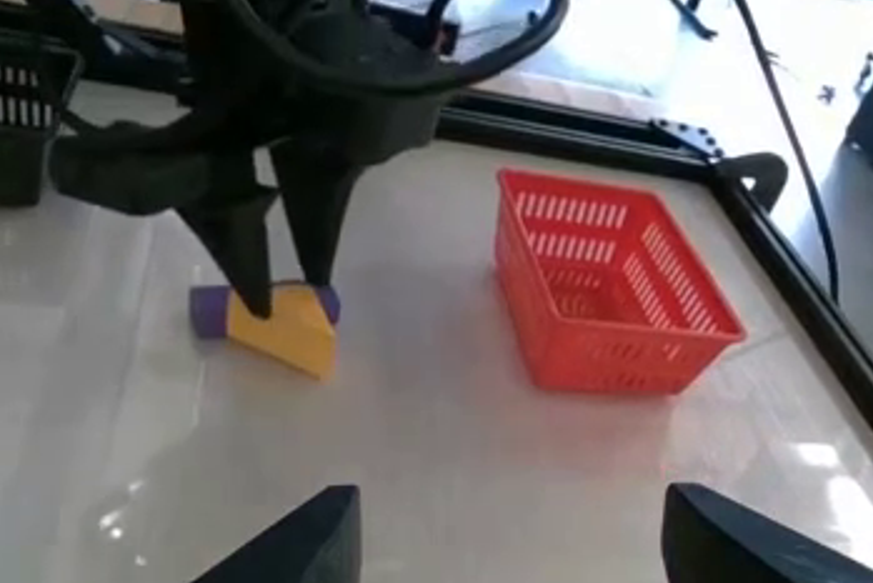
Operator: What's the straight-line gap from fingertip to the orange block seen at 296,336?
Robot: Approx. 30.6 centimeters
